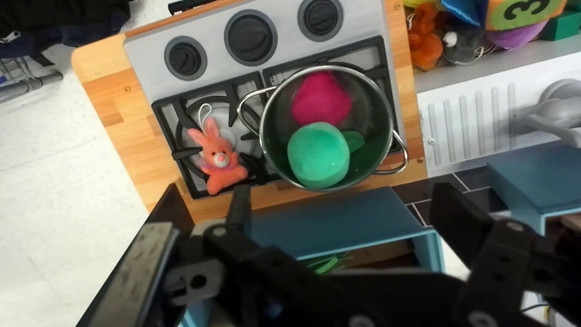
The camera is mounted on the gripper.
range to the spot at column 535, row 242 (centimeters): 11.4
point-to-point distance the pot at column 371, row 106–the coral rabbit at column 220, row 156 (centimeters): 18.3
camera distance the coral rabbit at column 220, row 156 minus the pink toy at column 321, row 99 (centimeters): 6.3
